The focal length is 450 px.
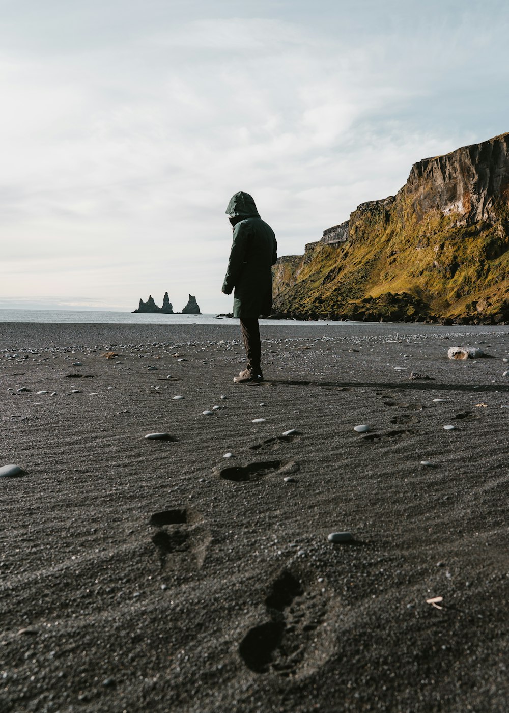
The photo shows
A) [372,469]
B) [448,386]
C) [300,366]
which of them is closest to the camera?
[372,469]

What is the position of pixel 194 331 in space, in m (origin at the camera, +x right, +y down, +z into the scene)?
(-3.11, -1.30, 23.09)

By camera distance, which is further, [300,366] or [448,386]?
[300,366]

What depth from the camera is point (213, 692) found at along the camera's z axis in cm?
128

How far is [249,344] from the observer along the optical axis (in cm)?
701

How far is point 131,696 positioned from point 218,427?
287 cm

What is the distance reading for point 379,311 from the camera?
62812mm

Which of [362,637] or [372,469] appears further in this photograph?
[372,469]

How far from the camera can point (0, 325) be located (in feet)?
78.0

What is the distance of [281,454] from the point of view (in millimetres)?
3348

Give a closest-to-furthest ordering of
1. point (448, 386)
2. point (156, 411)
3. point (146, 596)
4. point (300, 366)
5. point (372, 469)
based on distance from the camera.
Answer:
point (146, 596), point (372, 469), point (156, 411), point (448, 386), point (300, 366)

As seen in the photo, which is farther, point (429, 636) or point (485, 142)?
point (485, 142)

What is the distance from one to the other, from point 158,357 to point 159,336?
8796mm

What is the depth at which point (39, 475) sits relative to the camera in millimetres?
2887

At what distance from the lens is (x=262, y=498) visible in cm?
256

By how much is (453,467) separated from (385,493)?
0.70 m

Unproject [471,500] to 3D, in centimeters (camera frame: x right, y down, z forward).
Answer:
(121, 81, 251)

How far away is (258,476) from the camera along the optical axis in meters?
2.94

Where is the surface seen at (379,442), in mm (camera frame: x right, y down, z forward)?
(1010, 694, 3604)

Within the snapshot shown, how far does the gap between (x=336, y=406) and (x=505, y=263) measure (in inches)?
2940

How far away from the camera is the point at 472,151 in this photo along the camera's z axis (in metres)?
75.4

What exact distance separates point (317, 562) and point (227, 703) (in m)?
0.74

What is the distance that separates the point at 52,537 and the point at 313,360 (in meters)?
8.13
